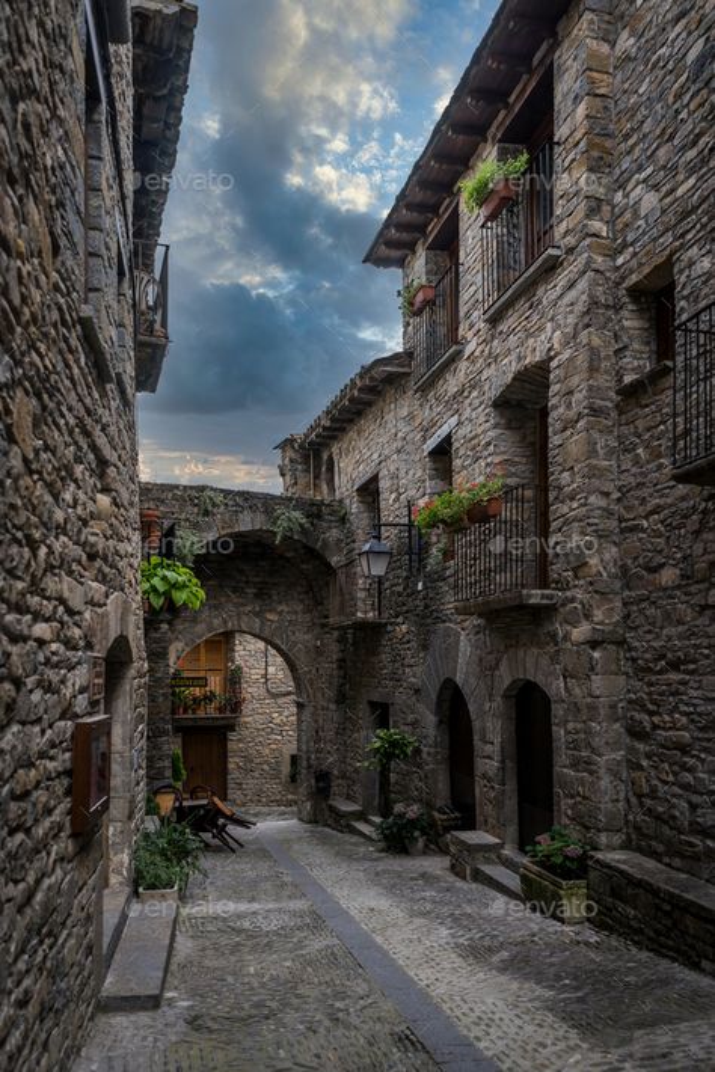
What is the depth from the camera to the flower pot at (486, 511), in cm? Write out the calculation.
Edge pixels: (466, 518), (502, 504)
Actual size across the line of sight ≈ 35.0 cm
Size in pixels = √((502 - 466)² + (518 - 504)²) = 39 px
Focal length ≈ 950 px
Distance = focal length × actual size / size in pixels = 950 × 35.0 / 39 = 852.6 cm
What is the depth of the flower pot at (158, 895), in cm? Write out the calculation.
Edge pixels: (138, 896), (178, 893)
Actual size across the line of sight ≈ 29.8 cm
Size in pixels = √((178 - 138)² + (896 - 893)²) = 40 px
Distance = focal length × actual size / size in pixels = 950 × 29.8 / 40 = 707.8 cm
